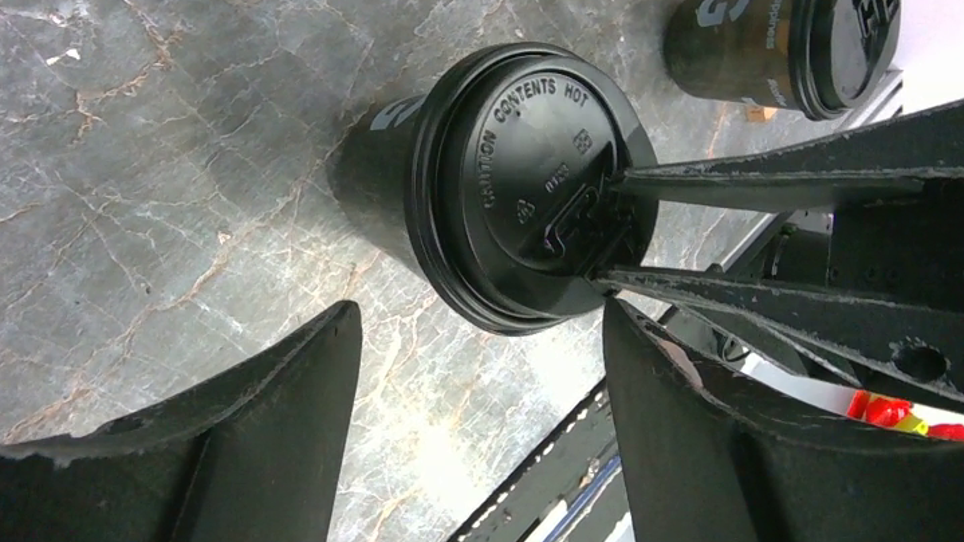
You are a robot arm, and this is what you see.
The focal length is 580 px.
1. Which is nearer to the fingers' tips: the black cup at pixel [783, 38] or the lid at pixel [854, 38]?
[A] the black cup [B] the lid
A
